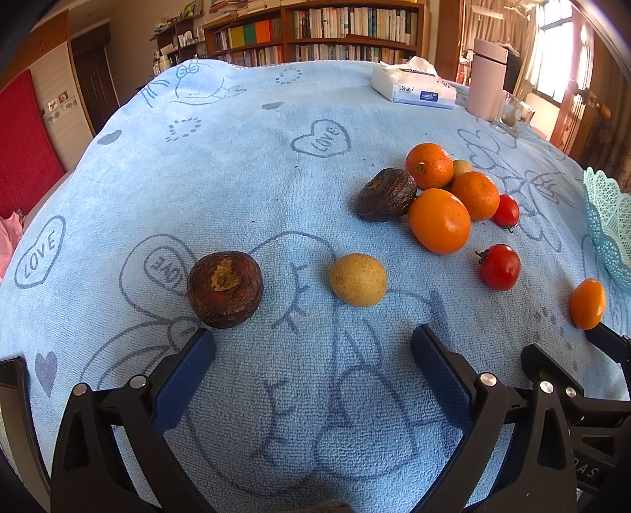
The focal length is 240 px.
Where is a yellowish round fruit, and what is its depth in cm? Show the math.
Position in the image: (358, 276)
Edges: (329, 280), (387, 280)
Size in pixels = 387 - 329 = 58 px
True size ≈ 2.7 cm
Depth = focal length · true size / size in pixels = 240 · 2.7 / 58 = 11.2 cm
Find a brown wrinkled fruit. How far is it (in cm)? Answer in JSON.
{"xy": [224, 285], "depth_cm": 10.5}
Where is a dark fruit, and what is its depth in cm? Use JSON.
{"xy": [389, 195], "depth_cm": 13.4}
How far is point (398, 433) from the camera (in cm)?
7.9
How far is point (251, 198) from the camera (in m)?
0.168
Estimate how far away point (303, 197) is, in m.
0.167
